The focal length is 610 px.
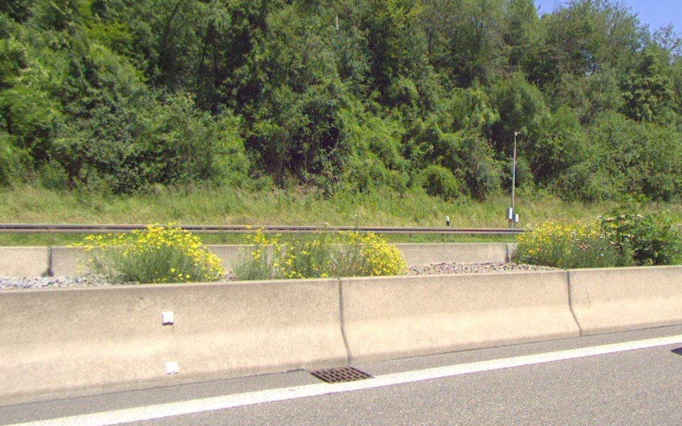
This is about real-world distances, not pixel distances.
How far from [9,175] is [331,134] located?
63.4ft

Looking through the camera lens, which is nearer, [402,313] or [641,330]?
[402,313]

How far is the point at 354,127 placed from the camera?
138 feet

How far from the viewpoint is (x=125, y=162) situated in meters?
30.4

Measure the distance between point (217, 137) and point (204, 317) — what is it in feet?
90.7

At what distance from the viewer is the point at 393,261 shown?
7253 mm

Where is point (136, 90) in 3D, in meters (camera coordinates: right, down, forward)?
(-10.42, -5.99, 31.42)

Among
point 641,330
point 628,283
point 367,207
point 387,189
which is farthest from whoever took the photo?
point 387,189

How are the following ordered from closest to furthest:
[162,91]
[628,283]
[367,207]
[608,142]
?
[628,283]
[367,207]
[162,91]
[608,142]

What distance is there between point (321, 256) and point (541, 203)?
37.3 m

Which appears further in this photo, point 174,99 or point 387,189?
point 387,189

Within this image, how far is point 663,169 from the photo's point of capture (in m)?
55.5

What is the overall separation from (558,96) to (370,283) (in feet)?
169

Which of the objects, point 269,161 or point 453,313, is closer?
point 453,313

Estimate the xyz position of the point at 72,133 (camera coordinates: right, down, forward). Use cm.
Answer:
(-1289, -366, 2963)

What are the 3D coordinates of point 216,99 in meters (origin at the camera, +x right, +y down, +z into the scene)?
(-7.80, -6.78, 38.52)

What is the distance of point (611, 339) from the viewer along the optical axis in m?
7.50

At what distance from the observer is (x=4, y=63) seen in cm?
3040

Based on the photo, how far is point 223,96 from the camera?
38.8 meters

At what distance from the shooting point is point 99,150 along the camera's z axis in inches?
1151

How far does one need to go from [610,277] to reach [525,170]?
35.3 metres

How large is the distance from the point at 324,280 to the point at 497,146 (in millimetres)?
42249

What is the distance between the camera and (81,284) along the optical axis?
17.2 feet
